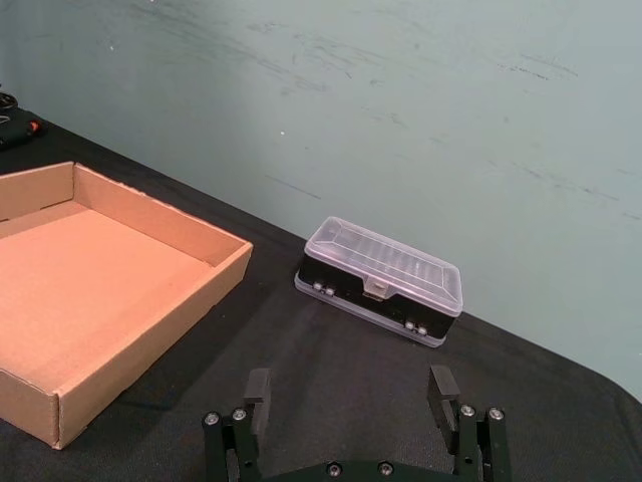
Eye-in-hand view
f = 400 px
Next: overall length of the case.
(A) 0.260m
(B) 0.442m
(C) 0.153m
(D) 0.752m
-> C
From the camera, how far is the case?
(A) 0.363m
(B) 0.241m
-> A
